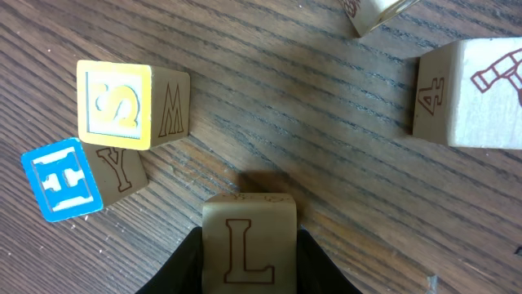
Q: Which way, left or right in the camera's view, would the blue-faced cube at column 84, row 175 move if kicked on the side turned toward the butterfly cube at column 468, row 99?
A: Left.
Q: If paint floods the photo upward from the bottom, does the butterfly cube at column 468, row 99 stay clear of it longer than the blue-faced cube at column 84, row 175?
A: Yes.
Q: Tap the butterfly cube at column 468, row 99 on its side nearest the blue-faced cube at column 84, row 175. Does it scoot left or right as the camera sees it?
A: Right.
